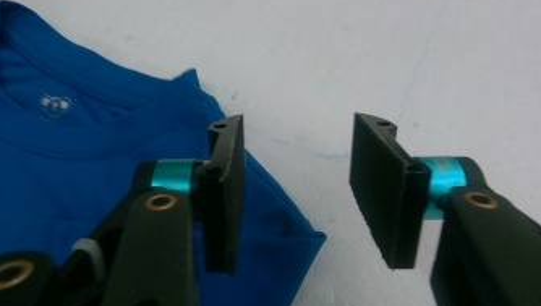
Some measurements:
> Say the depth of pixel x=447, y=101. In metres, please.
It's about 0.170 m away.
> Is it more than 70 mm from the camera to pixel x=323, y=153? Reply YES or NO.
YES
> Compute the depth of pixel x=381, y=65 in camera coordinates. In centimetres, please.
It's 18.1 cm away.
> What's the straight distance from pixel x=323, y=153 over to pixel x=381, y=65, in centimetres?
Just about 6.1 cm.
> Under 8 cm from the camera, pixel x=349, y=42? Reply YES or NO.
NO
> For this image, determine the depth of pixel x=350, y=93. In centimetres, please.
Pixel x=350, y=93 sits about 17.4 cm away.
